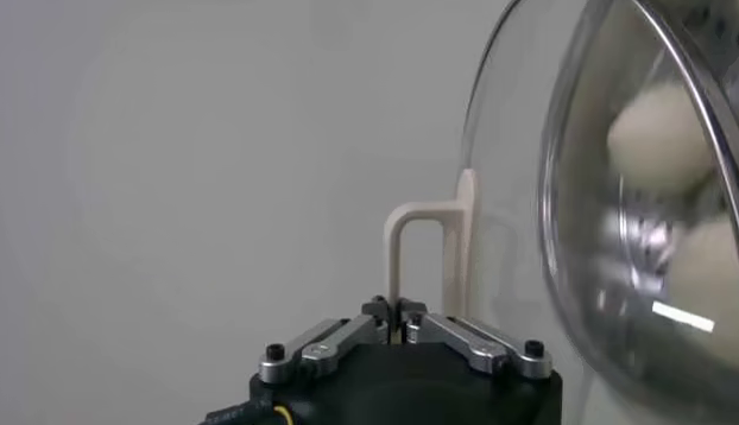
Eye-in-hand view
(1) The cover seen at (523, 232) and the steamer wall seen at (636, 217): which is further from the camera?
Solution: cover
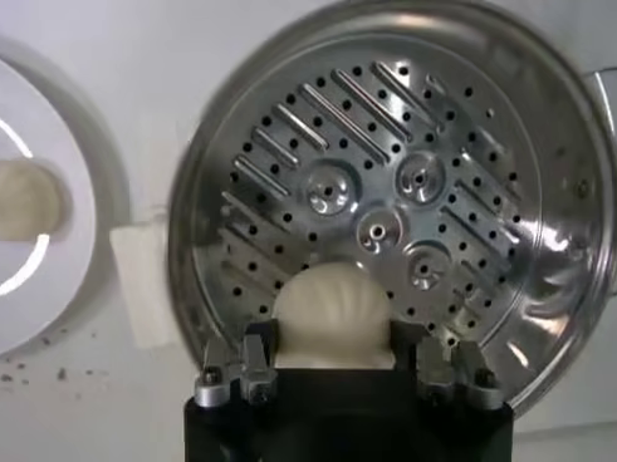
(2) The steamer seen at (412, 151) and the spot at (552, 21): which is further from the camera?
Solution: spot at (552, 21)
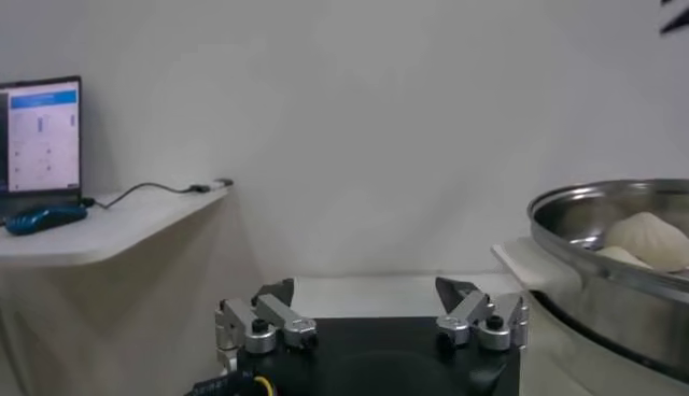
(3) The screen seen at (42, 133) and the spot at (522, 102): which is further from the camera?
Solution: screen seen at (42, 133)
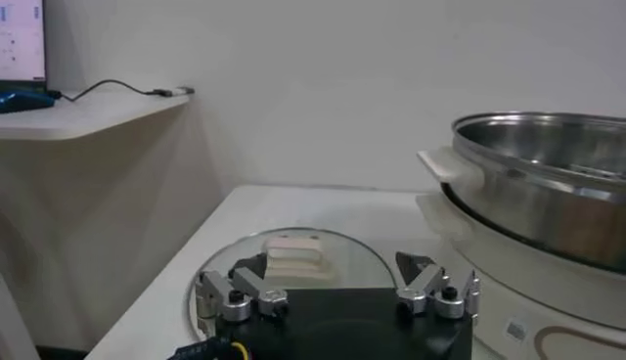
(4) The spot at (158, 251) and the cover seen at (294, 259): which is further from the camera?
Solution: spot at (158, 251)
